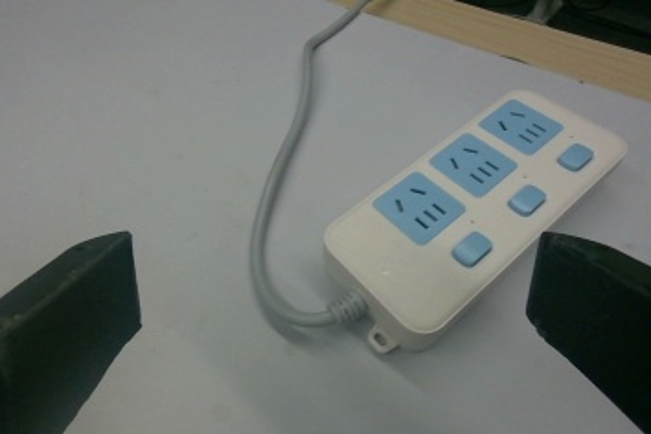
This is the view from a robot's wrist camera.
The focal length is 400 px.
Q1. Would you mind estimating how wide the power strip at <477, 216> is? Reply in plain English.
A1. Close to 0.073 m.

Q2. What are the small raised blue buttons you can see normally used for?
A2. Switching sockets on and off

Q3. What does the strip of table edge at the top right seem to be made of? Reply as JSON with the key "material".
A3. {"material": "wood"}

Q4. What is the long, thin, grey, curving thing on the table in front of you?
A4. A power cable

